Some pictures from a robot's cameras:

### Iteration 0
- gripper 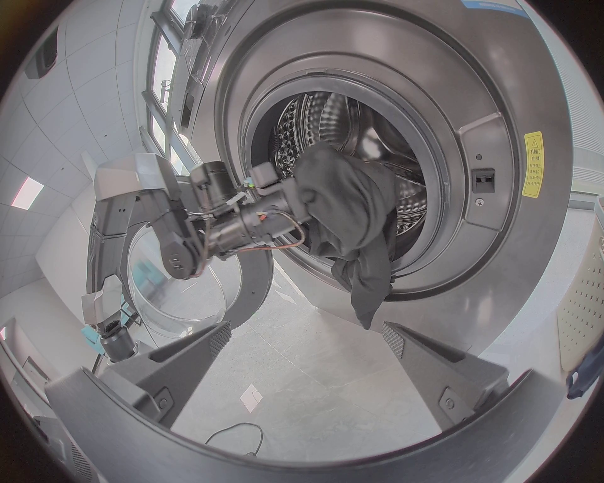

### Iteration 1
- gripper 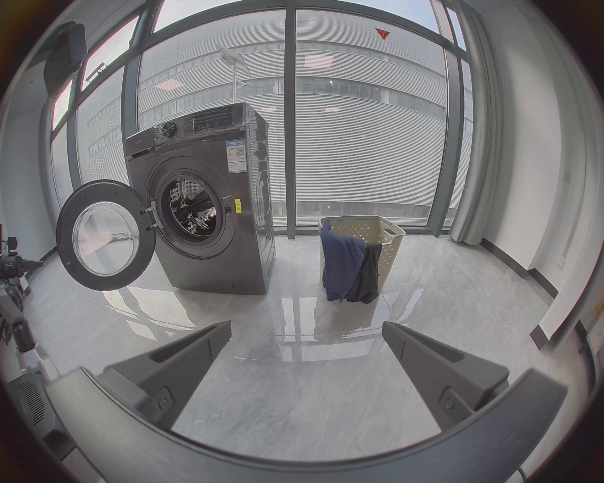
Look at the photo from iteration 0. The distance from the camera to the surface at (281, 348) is 22.4 inches.
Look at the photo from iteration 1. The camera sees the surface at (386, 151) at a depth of 46.6 inches.
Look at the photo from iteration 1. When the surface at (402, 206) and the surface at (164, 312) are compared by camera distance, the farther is the surface at (402, 206).
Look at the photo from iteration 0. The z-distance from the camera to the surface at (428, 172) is 4.7 inches.
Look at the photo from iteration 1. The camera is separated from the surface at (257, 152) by 23.7 inches.
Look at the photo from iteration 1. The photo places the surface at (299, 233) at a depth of 55.7 inches.
